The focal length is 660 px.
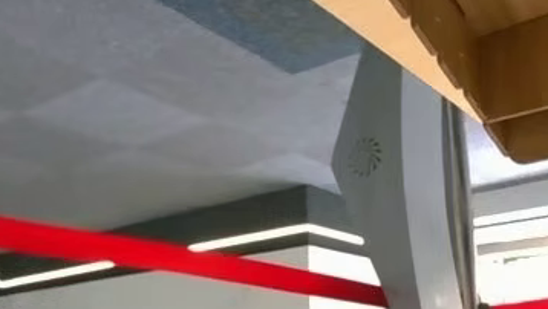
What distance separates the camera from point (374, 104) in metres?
1.59

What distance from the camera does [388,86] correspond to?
1.58 m

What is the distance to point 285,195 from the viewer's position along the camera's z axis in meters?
3.87

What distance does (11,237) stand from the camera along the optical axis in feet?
2.91
